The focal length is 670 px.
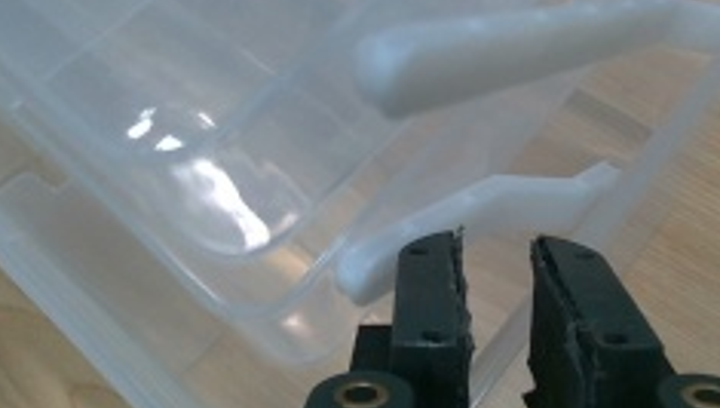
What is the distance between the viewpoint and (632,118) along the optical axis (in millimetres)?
249

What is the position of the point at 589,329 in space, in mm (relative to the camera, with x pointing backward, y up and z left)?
(-74, -15, -27)

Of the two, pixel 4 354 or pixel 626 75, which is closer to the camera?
pixel 4 354

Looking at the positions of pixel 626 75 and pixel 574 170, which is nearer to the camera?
pixel 574 170

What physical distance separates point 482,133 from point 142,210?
127 mm

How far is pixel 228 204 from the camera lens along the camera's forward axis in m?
0.247

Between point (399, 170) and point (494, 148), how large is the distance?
0.117 ft

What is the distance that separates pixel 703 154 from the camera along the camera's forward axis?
0.236 m

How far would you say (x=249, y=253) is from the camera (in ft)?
0.773

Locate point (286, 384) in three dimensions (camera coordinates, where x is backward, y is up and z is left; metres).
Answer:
(-0.210, -0.057, 0.023)

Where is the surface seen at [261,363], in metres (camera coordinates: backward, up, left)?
(-0.215, -0.051, 0.031)

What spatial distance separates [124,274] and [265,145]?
0.222 feet

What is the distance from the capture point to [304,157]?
0.827 feet

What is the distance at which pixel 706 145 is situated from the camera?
0.779 ft

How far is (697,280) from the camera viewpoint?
0.686ft

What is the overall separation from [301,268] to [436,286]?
0.468ft

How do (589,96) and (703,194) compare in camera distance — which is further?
(589,96)

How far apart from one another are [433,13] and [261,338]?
15.4cm

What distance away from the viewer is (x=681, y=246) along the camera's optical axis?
0.217 meters

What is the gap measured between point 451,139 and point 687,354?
0.111m

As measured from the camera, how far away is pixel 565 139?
0.244 metres
